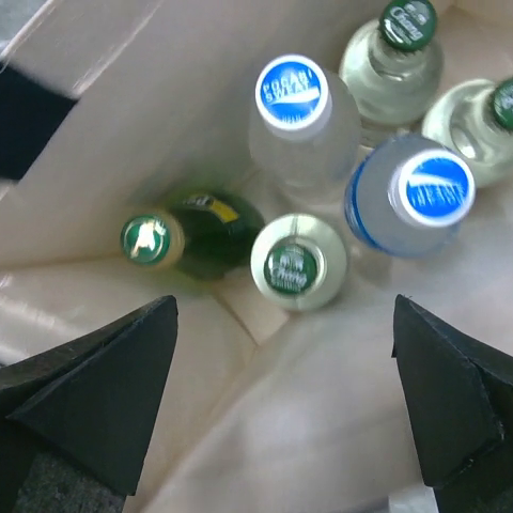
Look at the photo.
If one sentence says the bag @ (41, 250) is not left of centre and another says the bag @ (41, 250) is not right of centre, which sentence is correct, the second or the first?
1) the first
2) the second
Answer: 2)
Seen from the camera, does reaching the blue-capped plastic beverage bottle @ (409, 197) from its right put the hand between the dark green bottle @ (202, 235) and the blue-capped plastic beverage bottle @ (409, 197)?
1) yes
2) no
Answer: 2)
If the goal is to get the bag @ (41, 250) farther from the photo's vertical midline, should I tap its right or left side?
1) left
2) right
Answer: 2)
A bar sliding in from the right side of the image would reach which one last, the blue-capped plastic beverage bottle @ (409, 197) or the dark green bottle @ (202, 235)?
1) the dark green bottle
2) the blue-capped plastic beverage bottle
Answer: 1)
